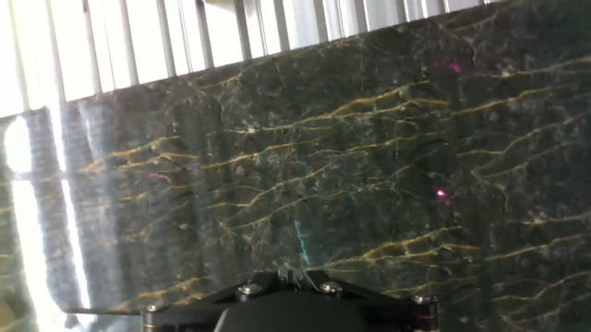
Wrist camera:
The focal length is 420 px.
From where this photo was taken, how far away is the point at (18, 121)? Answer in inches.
17.4 in.
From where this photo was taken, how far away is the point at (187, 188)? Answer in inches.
17.1 in.
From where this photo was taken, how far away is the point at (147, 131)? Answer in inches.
17.1 in.
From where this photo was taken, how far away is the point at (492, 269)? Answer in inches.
16.5 in.
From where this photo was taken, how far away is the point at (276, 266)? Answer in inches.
16.9 in.
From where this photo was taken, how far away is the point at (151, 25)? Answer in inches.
17.2 in.
